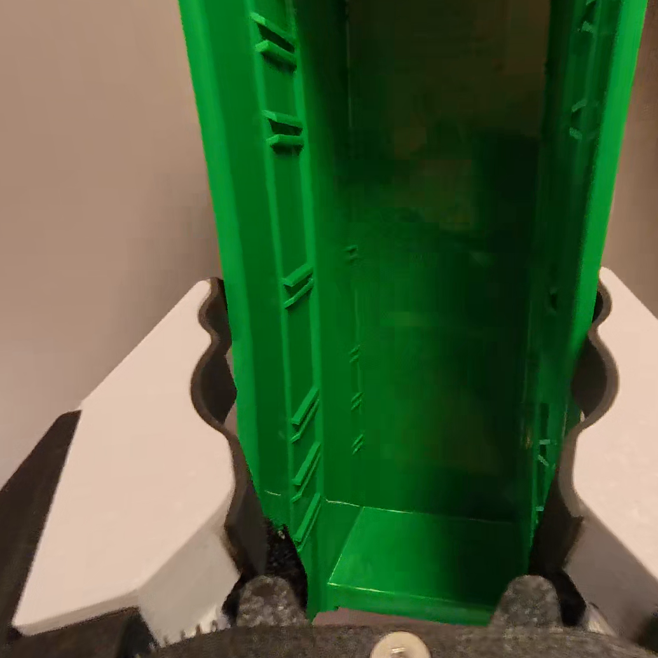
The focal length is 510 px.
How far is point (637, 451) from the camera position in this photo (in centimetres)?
7.2

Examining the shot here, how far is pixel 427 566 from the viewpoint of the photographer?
207 mm

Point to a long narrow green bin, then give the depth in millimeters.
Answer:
(423, 107), 181 millimeters

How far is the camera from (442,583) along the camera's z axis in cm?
19.9

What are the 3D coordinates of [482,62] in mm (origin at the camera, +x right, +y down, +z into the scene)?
(55, -93, 171)

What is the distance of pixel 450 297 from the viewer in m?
0.198

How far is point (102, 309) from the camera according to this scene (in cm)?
28.3

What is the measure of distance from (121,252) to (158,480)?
219 mm

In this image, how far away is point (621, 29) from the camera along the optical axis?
0.093 meters

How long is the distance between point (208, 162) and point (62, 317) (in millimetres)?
198

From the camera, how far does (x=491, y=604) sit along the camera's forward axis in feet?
0.620

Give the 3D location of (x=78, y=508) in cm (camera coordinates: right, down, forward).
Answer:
(-3.3, 2.4, 7.6)

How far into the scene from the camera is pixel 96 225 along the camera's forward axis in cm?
27.3
